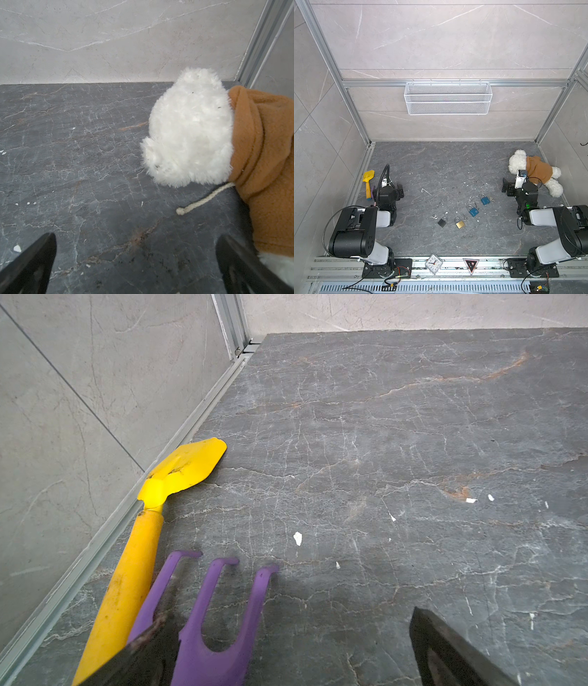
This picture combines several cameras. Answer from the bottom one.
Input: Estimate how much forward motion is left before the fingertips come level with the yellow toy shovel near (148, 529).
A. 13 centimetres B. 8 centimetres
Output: B
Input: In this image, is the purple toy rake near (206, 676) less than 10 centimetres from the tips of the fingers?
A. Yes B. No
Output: A
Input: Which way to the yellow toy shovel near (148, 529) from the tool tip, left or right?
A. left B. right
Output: A
